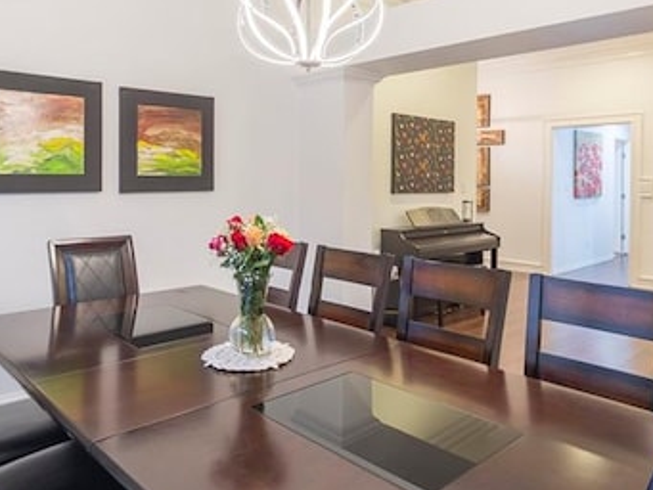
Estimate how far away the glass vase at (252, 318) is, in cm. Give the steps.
Edges: (246, 272), (255, 356)
Physical span ≈ 27.5 cm
Span in the image = sqrt((255 - 246)^2 + (356 - 272)^2) = 84 px
Focal length ≈ 560 px
Distance = focal length * physical span / span in the image = 560 * 27.5 / 84 = 183.3 cm
